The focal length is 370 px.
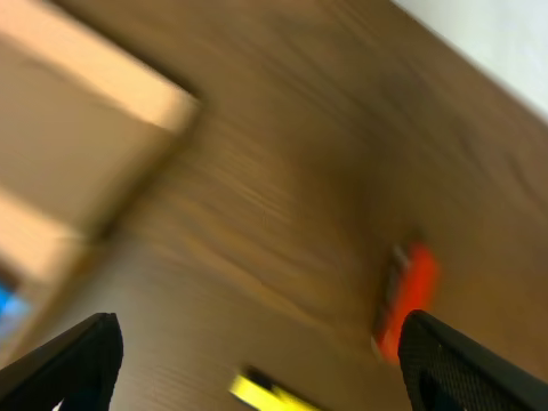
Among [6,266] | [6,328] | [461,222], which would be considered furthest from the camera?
[461,222]

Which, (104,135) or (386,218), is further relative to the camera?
(386,218)

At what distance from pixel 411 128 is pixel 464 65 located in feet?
0.35

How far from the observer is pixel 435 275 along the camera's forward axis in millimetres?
391

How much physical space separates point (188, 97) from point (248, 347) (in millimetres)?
231

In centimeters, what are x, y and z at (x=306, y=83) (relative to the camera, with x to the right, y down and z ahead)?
(3.2, -12.0, 36.8)

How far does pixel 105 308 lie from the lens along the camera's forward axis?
299mm

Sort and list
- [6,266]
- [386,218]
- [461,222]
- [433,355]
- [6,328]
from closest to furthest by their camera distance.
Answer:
[433,355]
[6,328]
[6,266]
[386,218]
[461,222]

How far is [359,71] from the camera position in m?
0.39

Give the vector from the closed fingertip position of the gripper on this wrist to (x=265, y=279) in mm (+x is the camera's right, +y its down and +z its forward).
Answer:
(-4, 33, 245)

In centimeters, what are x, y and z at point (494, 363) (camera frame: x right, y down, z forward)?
(4.0, 2.9, 6.9)

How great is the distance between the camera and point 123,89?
0.29 meters

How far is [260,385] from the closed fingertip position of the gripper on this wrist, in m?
0.25

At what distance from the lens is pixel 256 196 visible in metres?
0.34

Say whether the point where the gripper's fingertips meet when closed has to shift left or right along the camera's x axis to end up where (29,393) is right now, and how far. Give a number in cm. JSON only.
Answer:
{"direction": "left", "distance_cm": 3.6}

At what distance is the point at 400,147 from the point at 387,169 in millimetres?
28

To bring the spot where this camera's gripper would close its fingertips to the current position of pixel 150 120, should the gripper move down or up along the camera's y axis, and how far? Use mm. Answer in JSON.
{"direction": "up", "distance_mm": 105}

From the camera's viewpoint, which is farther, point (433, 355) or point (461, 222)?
point (461, 222)

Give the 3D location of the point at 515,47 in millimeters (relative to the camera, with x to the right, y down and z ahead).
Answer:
(282, -185, 442)

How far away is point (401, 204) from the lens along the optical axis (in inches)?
15.23

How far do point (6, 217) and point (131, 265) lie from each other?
0.10 meters

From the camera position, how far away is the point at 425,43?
41.2 cm

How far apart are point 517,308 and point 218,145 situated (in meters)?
0.37

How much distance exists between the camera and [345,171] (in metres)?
0.37

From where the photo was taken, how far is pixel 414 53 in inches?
16.05

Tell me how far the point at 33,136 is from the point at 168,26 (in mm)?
152

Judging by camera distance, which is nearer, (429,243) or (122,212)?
(122,212)
